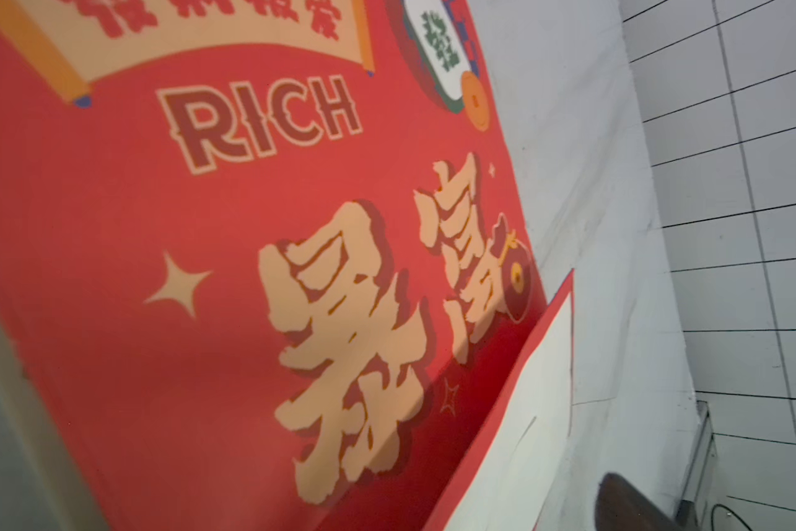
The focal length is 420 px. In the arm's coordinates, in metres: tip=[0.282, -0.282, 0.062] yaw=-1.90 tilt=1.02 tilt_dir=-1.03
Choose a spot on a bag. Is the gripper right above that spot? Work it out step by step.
Bag: at (150, 203)
Going straight down, the gripper lands at: (324, 475)
Gap right in the picture: about -0.050 m
Gap up in the picture: about 0.056 m
Picture right, in the arm's axes = (cos(yaw), sin(yaw)) = (cos(-1.90), sin(-1.90)) = (-0.323, -0.946)
Picture up, in the arm's axes = (-sin(yaw), cos(yaw)) = (0.946, -0.323)
Move = gap right * picture right + gap up * picture up = -0.050 * (-0.323, -0.946) + 0.056 * (0.946, -0.323) = (0.069, 0.029) m
Target = tip + move = (0.282, -0.282) + (0.069, 0.029) = (0.351, -0.253) m
Distance to move = sqrt(0.069^2 + 0.029^2) = 0.075 m
Lined up (within 0.02 m)? 0.075 >= 0.02, so no
